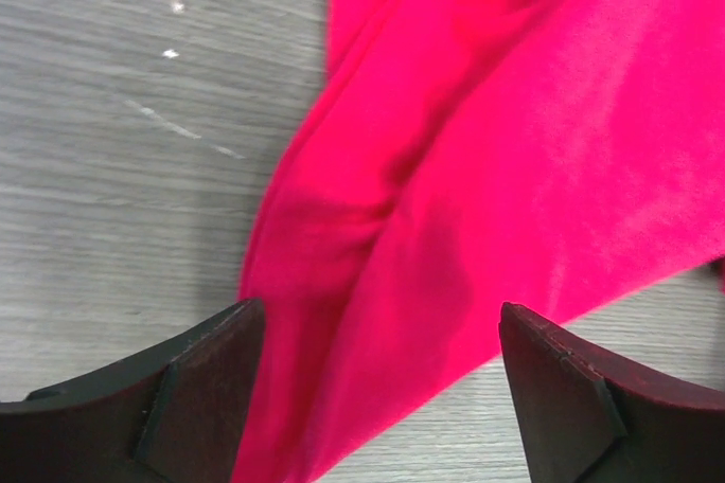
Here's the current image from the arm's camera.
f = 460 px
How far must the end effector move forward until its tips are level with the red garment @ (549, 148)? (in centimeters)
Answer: 4.1 centimeters more.
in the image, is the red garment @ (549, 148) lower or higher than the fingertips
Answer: In the image, the red garment @ (549, 148) appears higher than the fingertips.
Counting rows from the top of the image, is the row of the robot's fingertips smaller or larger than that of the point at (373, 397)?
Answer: The row number is smaller for the robot's fingertips.
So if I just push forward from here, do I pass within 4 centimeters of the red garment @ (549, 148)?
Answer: Nope.
